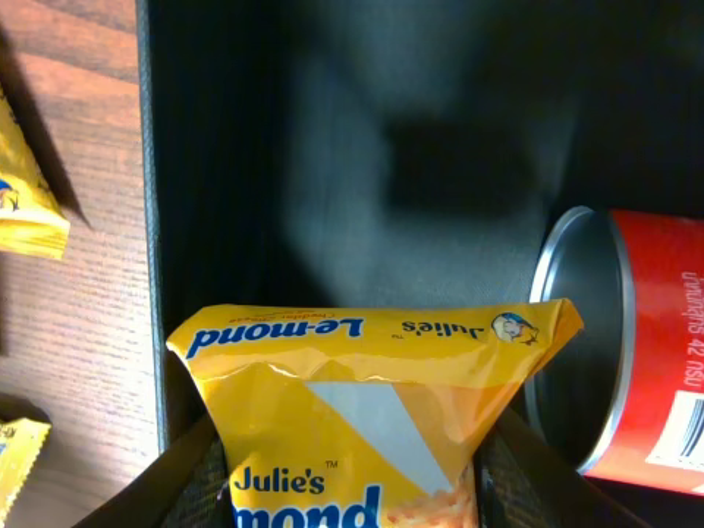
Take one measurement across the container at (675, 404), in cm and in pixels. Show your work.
Physical span ≈ 6.0 cm
Opposite edges: (668, 489), (697, 221)
Span in pixels = √((697 - 668)² + (489 - 221)²) = 270 px
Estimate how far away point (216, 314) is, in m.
0.09
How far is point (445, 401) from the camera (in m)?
0.07
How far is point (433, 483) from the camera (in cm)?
7.4
